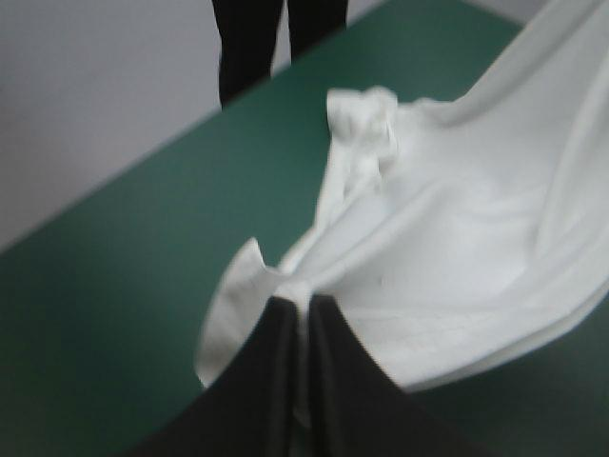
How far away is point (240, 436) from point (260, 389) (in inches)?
0.53

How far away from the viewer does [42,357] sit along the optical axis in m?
0.57

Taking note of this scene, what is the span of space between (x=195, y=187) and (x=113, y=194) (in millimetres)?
128

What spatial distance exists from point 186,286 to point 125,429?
0.563 ft

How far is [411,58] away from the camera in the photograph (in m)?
0.80

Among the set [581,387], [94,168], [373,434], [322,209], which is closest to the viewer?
[373,434]

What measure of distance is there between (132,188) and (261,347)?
67.8 cm

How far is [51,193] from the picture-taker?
6.501 feet

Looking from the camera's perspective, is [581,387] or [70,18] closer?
[581,387]

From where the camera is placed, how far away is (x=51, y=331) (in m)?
0.59

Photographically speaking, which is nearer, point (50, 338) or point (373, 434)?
point (373, 434)

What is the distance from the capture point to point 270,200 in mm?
667

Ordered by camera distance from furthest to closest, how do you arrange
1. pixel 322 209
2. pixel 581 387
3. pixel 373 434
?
pixel 322 209 > pixel 581 387 > pixel 373 434

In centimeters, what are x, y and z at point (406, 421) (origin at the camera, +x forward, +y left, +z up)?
(6.7, -1.5, -3.0)

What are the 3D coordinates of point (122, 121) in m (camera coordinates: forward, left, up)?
(2.197, 0.828, 0.389)

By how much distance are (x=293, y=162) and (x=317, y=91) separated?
156 millimetres

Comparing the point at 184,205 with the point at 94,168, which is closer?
the point at 184,205

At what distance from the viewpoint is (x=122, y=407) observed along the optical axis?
0.52 metres

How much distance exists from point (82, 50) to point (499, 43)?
241.1cm

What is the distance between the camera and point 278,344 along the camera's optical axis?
0.297 ft

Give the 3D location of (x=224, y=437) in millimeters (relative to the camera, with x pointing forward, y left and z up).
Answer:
(62, 10, -30)

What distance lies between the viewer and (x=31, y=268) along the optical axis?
656 millimetres

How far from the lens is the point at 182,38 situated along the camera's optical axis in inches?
99.49
